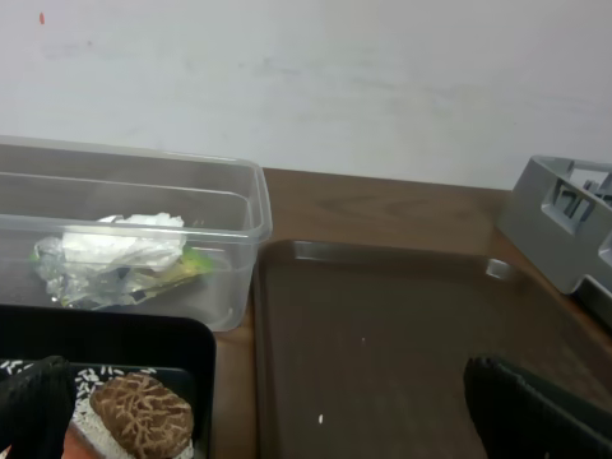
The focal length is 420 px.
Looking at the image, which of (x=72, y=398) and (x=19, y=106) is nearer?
(x=72, y=398)

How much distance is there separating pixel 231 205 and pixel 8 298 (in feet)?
0.635

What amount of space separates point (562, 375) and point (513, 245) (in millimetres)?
224

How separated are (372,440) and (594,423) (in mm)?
229

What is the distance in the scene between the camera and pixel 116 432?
22.2 cm

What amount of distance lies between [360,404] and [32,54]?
54.6cm

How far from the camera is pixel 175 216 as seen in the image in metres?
0.386

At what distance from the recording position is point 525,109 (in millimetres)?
647

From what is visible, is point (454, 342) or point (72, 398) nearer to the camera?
point (72, 398)

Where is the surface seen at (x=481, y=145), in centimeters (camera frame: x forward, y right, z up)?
(66.5, 27.0, 13.0)

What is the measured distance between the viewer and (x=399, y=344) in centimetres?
35.0

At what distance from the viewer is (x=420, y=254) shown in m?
0.467

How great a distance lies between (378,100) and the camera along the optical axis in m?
0.598

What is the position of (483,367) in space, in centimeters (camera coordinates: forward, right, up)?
(9.4, 3.9, -3.0)

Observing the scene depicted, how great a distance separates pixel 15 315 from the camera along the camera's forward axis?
0.823 feet

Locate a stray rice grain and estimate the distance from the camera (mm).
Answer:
(321, 417), 276 mm

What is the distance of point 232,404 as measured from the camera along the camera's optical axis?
270mm

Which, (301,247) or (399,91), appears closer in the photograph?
(301,247)
